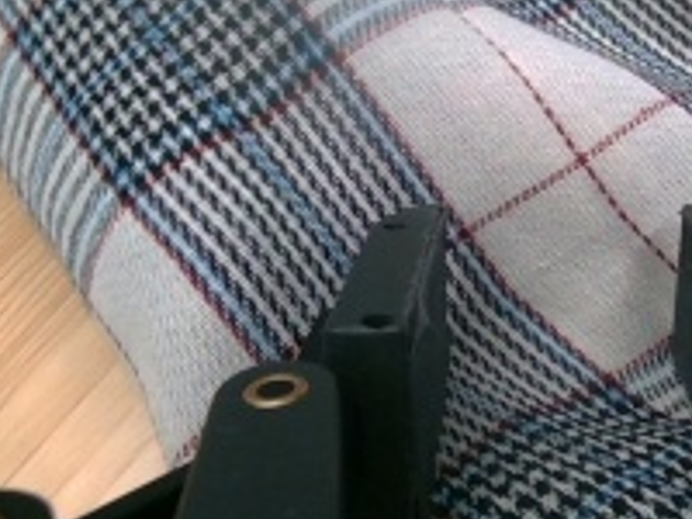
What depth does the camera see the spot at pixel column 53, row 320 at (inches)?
6 in
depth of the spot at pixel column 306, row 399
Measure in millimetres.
70 mm
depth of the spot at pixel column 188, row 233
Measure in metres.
0.11 m
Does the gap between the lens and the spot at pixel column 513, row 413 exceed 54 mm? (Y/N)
Y
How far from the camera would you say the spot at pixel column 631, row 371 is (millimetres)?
99 mm
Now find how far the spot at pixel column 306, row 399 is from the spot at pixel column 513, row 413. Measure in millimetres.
38 mm
